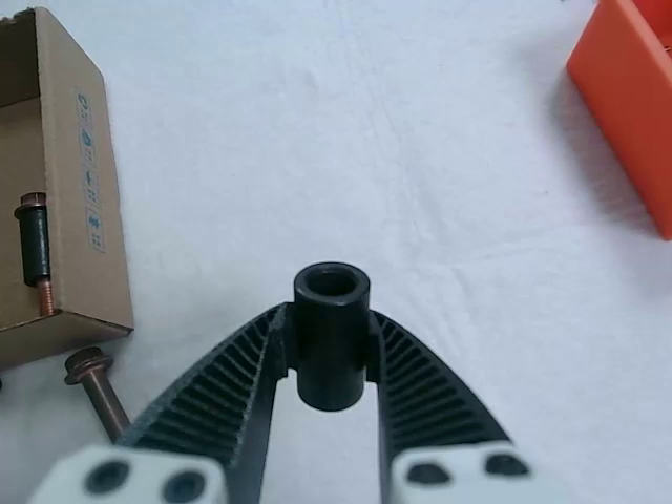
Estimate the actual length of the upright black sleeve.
Roughly 0.043 metres at its longest.

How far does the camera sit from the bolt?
Estimated at 0.207 metres.

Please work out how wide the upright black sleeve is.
About 0.020 metres across.

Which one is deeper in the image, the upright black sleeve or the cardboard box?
It would be the cardboard box.

